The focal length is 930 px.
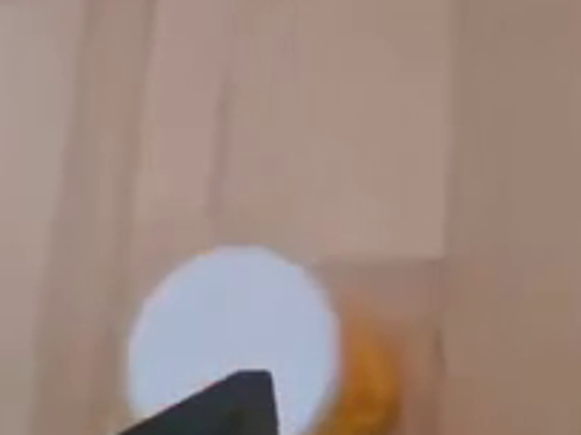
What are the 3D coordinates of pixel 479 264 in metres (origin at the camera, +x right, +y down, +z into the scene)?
(0.049, 0.012, 0.238)

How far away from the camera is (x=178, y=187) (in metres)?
0.28

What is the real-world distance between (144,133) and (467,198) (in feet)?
0.33

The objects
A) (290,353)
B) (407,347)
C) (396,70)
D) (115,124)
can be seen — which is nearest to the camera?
(290,353)

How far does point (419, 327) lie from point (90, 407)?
3.71 inches

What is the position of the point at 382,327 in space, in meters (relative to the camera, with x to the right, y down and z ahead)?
(0.024, 0.029, 0.242)

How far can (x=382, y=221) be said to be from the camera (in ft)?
0.83

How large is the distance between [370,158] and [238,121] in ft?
0.14

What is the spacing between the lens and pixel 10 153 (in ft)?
1.00

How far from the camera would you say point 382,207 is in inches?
9.97

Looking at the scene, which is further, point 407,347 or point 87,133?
point 87,133

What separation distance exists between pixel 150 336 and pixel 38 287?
0.340 feet

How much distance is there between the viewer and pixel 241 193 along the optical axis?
27.0 centimetres

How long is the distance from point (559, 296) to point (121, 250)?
4.95 inches

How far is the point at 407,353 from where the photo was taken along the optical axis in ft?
0.78

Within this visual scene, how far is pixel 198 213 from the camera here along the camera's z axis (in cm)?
27.4

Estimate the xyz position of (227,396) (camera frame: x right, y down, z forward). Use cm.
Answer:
(-0.6, 1.9, 10.1)

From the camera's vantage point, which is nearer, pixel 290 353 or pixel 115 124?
pixel 290 353

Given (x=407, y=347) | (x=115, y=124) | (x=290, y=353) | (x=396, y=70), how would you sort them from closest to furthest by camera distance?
(x=290, y=353)
(x=407, y=347)
(x=396, y=70)
(x=115, y=124)

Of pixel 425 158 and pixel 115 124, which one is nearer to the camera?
pixel 425 158

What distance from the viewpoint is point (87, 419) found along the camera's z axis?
26.6cm

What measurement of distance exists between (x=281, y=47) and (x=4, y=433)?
134mm

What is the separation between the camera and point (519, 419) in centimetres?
22.2
